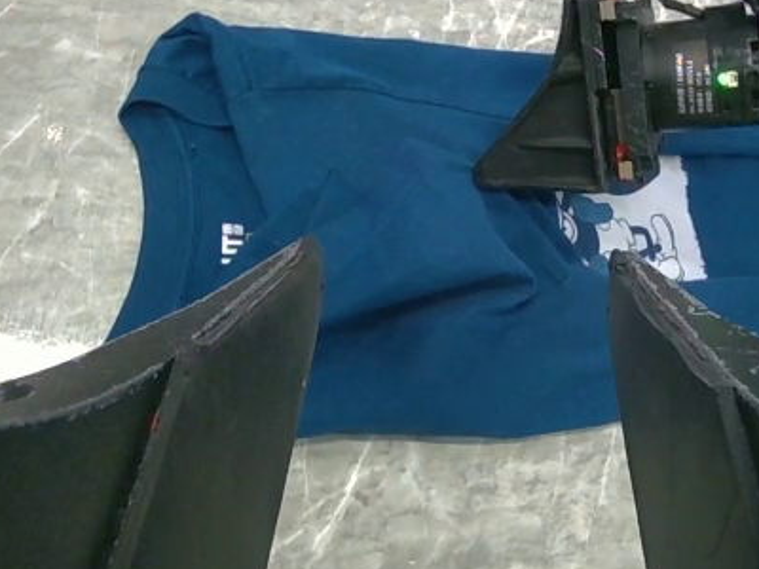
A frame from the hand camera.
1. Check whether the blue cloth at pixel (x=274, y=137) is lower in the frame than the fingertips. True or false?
false
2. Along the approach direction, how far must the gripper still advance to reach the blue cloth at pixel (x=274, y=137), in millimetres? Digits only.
194
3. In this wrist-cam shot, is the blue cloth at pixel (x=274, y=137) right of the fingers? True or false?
false
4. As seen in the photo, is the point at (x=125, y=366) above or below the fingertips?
below
